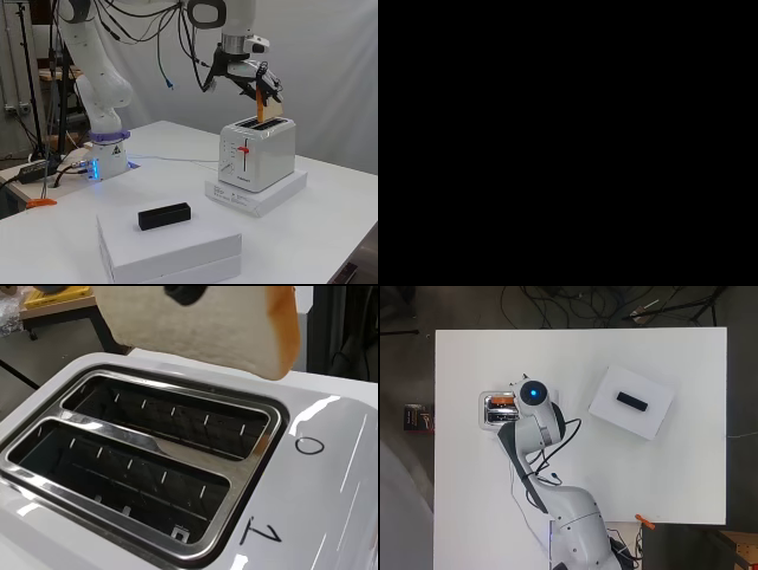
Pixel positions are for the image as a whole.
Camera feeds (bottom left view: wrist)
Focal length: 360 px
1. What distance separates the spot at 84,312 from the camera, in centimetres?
100.0
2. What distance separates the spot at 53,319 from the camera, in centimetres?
106.6
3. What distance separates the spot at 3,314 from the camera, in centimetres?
112.8
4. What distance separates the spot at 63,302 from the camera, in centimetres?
99.9
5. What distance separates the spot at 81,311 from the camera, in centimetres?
100.1
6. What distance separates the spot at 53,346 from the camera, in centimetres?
186.4
